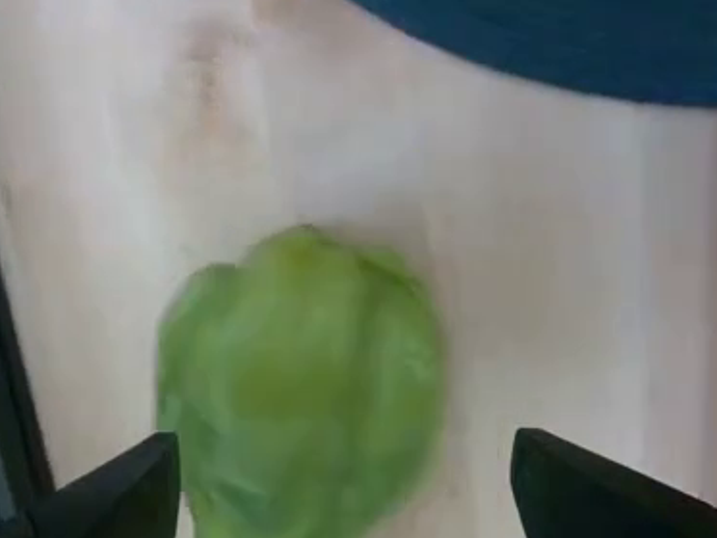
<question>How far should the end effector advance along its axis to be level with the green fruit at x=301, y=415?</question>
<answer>1.7 cm</answer>
